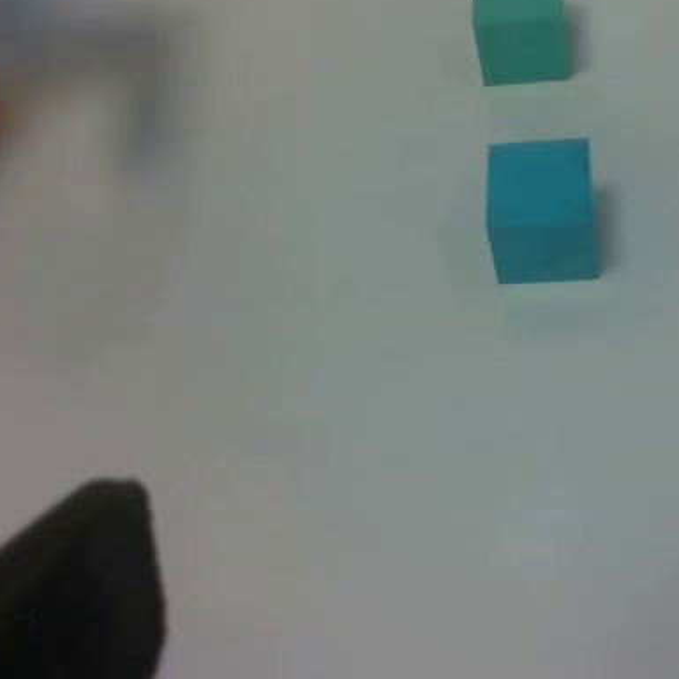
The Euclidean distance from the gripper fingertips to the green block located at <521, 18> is 34.1 cm.
